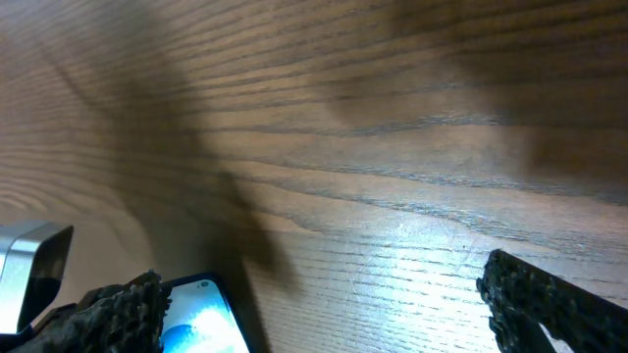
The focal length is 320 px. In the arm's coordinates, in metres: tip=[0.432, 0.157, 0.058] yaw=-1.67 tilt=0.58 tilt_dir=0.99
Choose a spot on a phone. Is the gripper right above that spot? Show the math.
Phone: pixel (201, 327)
Where the gripper would land: (381, 228)
Error right in the image ≈ -0.099 m
Error up in the image ≈ -0.073 m
Image right, in the arm's axes = (cos(yaw), sin(yaw)) = (cos(-1.67), sin(-1.67)) = (-0.099, -0.995)
Image up, in the arm's axes = (-sin(yaw), cos(yaw)) = (0.995, -0.099)
Move = error right × image right + error up × image up = -0.099 × (-0.099, -0.995) + (-0.073) × (0.995, -0.099) = (-0.063, 0.106) m
Goal = tip + move = (0.432, 0.157) + (-0.063, 0.106) = (0.369, 0.263) m
Distance to move = √((-0.063)² + 0.106²) = 0.123 m
Lined up (within 0.02 m)? 0.123 ≥ 0.02, so no
